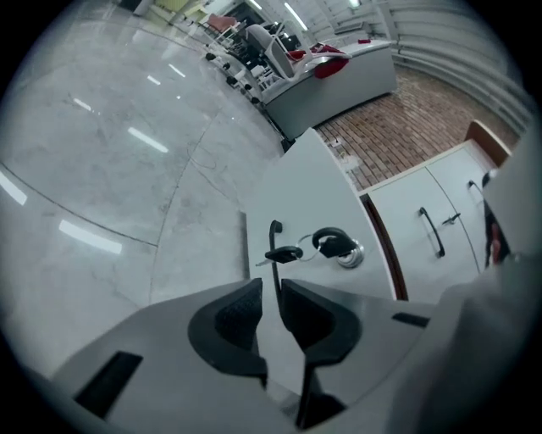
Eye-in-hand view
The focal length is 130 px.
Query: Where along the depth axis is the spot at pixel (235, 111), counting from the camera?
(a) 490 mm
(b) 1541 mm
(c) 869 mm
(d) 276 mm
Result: a
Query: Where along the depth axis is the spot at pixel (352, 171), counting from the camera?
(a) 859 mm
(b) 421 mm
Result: a
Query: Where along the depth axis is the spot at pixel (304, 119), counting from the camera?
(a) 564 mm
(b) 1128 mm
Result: b
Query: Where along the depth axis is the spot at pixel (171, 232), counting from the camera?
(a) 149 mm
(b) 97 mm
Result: a
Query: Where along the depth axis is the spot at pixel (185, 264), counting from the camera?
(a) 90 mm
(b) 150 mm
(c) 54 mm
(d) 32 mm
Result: b
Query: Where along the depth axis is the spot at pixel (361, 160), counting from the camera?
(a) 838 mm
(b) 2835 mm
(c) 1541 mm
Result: a
